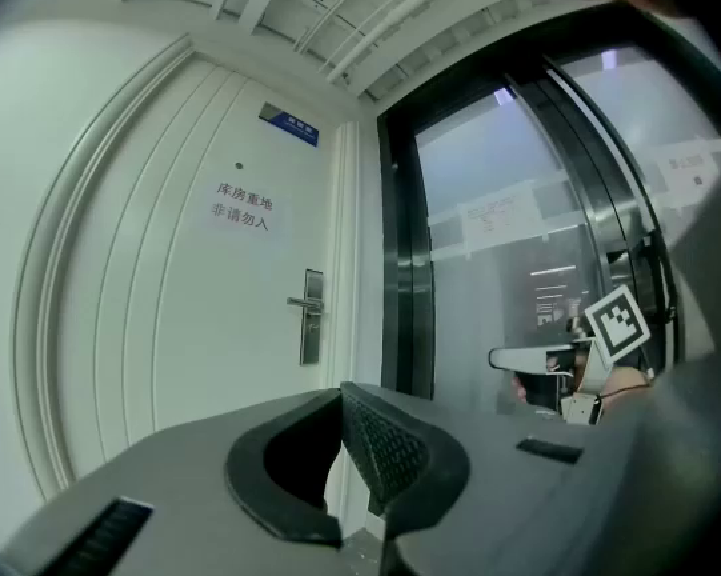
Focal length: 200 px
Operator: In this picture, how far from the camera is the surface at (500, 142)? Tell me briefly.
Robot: It's roughly 75.0 cm from the lens.
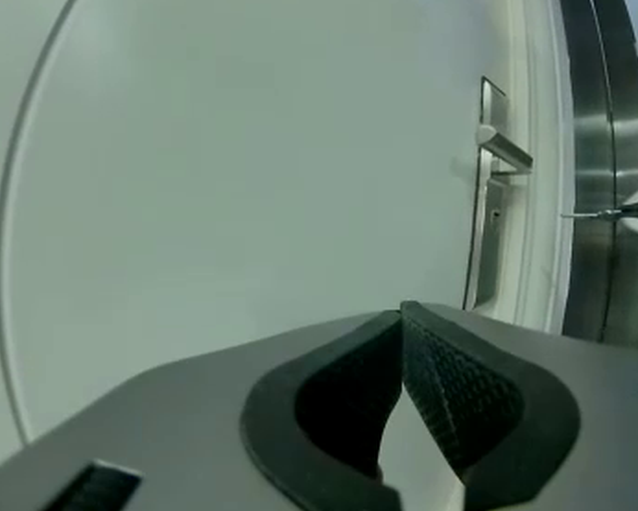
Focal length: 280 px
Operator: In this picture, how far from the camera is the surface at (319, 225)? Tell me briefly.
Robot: It's roughly 22.9 cm from the lens.
